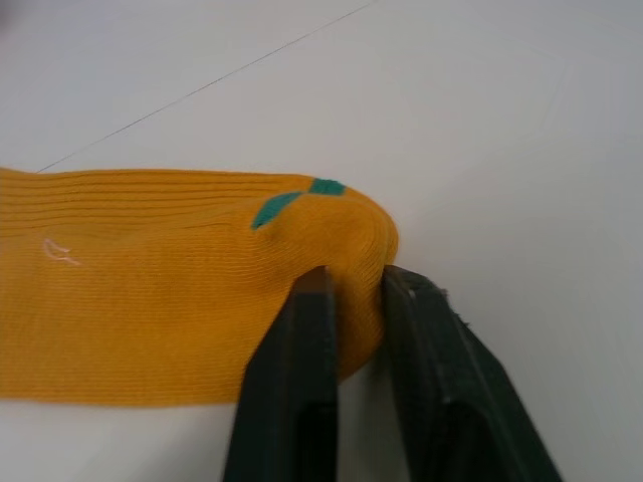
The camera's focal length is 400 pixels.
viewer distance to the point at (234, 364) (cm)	9.0
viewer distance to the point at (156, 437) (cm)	8.5
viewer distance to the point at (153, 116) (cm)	16.8
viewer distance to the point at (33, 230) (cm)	12.5
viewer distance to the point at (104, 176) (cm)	13.3
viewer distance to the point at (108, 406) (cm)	9.0
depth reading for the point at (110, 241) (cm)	11.2
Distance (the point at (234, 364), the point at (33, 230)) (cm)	8.6
